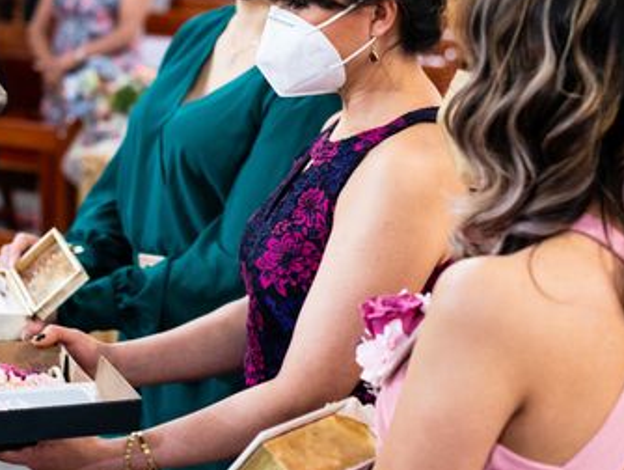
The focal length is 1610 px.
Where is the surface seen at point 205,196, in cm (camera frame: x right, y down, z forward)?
(-19, -7, 284)

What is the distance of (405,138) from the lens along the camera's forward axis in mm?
2143

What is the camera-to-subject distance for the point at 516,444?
1.64 m

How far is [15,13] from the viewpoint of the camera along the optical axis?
10.8 m

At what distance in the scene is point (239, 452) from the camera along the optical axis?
223 cm

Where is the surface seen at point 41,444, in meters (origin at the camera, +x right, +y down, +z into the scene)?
(-0.36, 0.28, 2.13)

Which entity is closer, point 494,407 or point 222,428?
point 494,407

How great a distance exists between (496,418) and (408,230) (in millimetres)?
496

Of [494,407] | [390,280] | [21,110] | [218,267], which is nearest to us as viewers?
[494,407]

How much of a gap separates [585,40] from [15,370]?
1098 mm

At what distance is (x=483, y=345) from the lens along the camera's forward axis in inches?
62.6

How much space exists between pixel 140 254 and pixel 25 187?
5.31m

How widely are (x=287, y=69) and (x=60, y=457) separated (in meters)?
0.62

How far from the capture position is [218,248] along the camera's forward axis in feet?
8.91

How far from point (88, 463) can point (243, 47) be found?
101 centimetres

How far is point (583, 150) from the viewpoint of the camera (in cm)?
163

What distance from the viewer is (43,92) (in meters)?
8.50

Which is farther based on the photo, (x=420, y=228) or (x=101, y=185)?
(x=101, y=185)

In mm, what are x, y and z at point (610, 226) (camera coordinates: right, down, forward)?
(302, -9, 1661)

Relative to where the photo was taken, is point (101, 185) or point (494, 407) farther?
point (101, 185)

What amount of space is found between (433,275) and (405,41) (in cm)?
36

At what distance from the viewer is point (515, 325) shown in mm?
1587

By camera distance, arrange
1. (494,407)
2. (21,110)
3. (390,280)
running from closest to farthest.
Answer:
1. (494,407)
2. (390,280)
3. (21,110)
